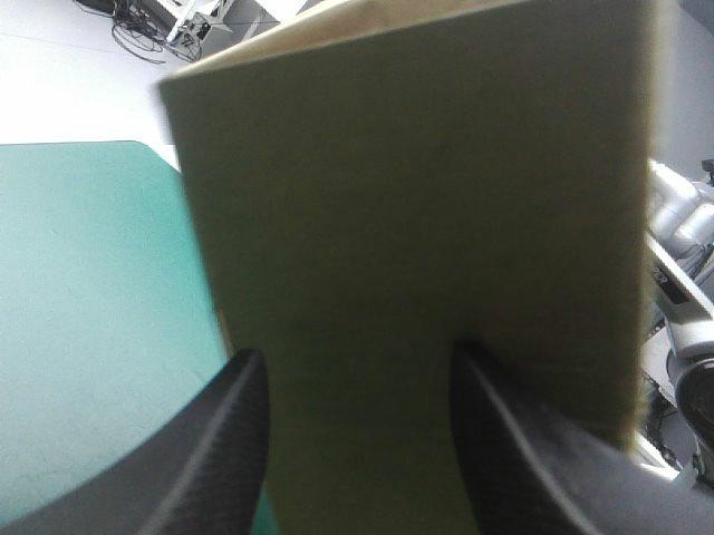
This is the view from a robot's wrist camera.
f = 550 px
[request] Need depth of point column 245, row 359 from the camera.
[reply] 10.8 centimetres, roughly.
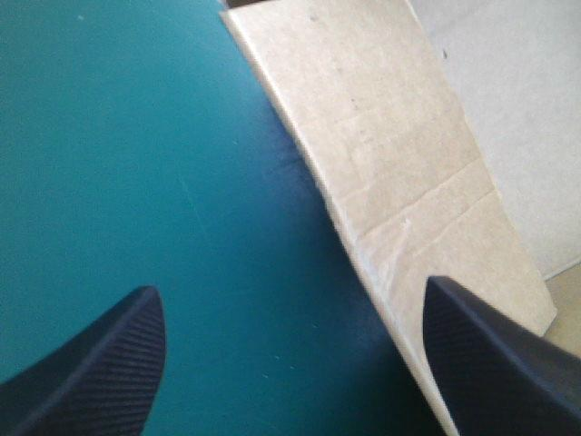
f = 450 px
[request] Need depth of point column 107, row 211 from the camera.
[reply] 29.1 centimetres, roughly.
